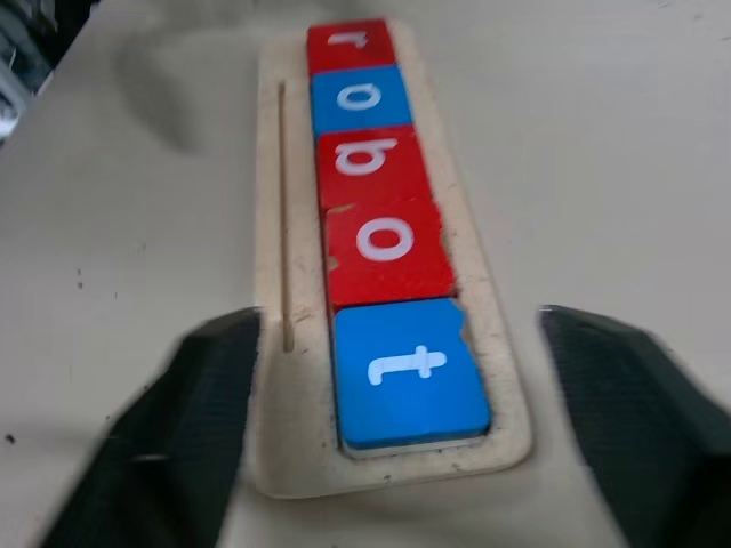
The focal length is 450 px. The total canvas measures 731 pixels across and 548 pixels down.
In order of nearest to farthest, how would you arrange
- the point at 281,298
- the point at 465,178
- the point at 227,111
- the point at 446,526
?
1. the point at 446,526
2. the point at 281,298
3. the point at 465,178
4. the point at 227,111

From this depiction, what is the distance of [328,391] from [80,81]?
16.8 cm

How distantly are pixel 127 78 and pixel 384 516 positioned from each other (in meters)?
0.184

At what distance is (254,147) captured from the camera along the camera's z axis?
0.152 metres

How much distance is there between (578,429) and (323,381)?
5.4cm

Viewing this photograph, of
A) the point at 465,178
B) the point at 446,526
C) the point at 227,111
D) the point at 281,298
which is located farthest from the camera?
the point at 227,111

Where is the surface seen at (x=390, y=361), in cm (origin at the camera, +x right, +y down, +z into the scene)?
(0.6, 1.9, 9.8)

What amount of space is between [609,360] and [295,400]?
64 millimetres

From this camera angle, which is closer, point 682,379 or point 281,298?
point 682,379

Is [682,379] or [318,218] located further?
[318,218]

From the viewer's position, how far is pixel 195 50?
0.186 meters

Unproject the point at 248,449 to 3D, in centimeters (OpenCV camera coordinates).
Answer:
(-2.5, 3.9, 9.9)

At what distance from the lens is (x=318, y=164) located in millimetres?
133

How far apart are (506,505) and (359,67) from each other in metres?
0.136

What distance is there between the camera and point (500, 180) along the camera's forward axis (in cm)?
13.7

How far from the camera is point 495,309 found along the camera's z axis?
112mm

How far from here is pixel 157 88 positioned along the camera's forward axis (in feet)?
0.571

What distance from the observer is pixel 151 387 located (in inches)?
2.63

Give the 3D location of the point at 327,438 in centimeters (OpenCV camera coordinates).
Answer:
(-0.7, 3.6, 9.7)

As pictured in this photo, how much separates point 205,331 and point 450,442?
0.179ft

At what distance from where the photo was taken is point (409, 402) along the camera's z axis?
9.3cm

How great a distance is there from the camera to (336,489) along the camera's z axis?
92mm

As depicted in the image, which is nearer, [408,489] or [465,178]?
[408,489]
